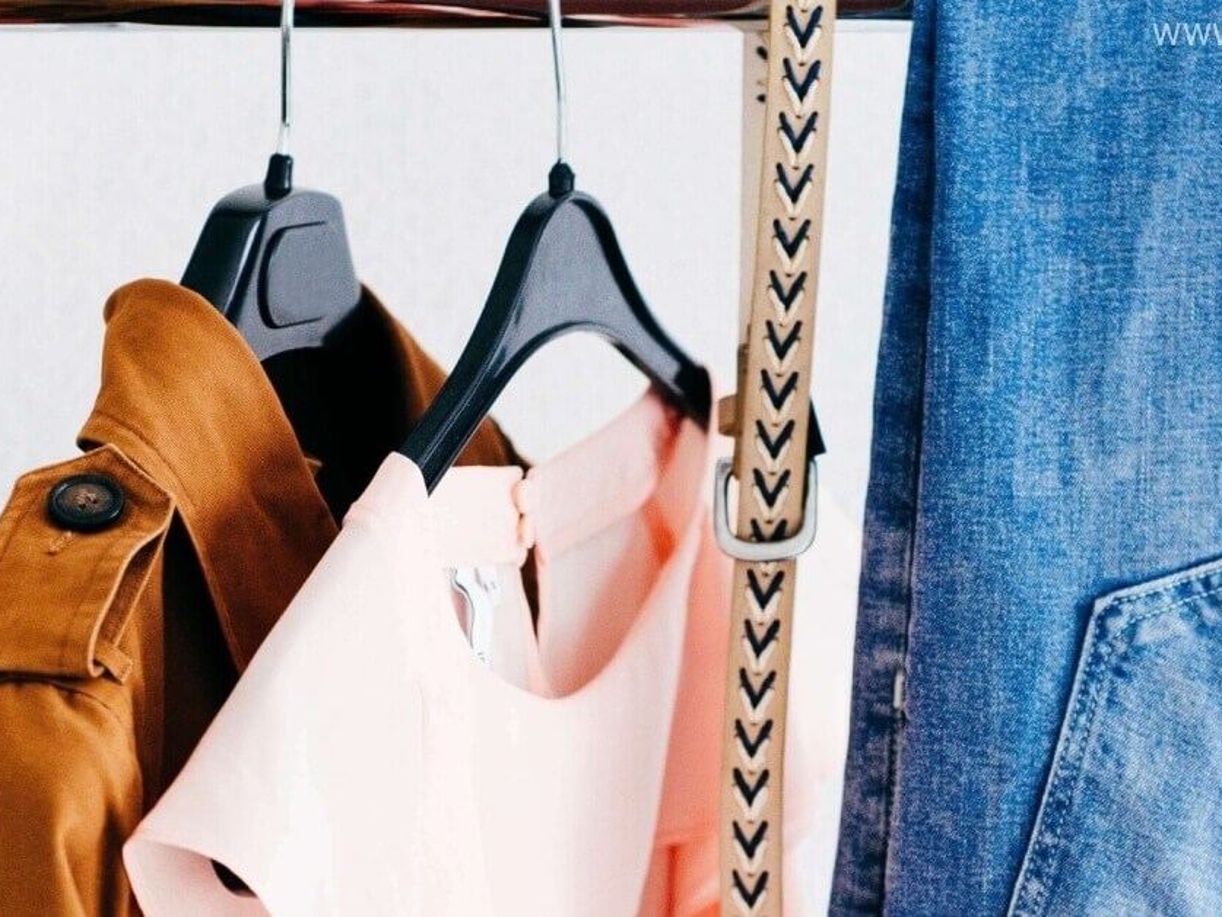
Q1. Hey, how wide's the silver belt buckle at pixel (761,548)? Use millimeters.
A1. 38 mm

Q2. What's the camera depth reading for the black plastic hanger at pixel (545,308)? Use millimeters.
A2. 772 mm

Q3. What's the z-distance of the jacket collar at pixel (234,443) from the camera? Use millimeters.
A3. 688 mm

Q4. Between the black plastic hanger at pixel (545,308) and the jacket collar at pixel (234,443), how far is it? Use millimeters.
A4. 142 mm

